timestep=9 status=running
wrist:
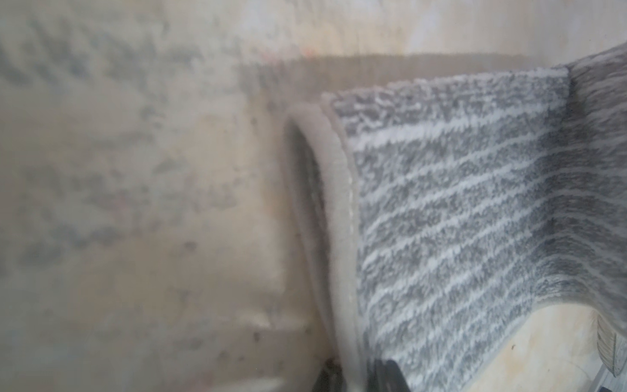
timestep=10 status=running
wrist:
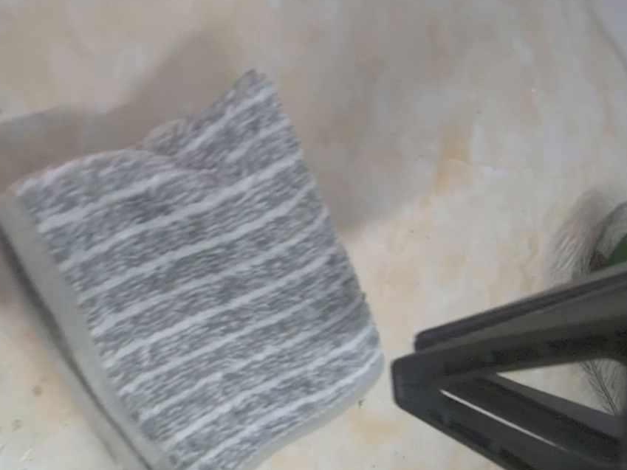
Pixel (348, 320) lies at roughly 20 cm from the camera.
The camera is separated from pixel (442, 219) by 31 cm.
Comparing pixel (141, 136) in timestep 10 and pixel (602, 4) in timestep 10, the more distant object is pixel (141, 136) in timestep 10.
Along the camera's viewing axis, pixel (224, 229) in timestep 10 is 17 cm out.
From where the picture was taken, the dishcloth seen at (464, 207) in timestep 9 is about 9 cm away.
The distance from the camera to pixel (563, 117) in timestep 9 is 11 cm.
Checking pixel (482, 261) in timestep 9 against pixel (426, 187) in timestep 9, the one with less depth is pixel (426, 187) in timestep 9.
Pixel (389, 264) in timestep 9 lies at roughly 8 cm from the camera.
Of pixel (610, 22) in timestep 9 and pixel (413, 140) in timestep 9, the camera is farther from pixel (610, 22) in timestep 9.
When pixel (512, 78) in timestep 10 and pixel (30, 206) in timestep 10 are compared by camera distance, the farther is pixel (512, 78) in timestep 10.
